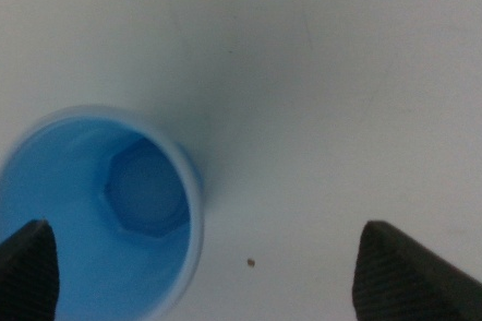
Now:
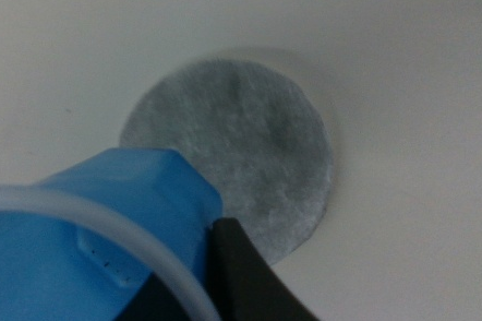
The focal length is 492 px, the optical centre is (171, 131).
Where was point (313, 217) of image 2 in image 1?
out of view
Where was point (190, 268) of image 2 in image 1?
on the gripper
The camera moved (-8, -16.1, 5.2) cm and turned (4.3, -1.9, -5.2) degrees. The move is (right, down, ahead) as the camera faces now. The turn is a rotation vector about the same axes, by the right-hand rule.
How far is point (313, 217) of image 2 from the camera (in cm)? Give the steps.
Match in image 1: out of view, so can't triangulate
Depth by eye ≈ 19.7 cm
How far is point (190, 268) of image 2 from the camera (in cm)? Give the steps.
Match in image 1: it moves with the camera, so can't triangulate
Depth by eye ≈ 9.3 cm
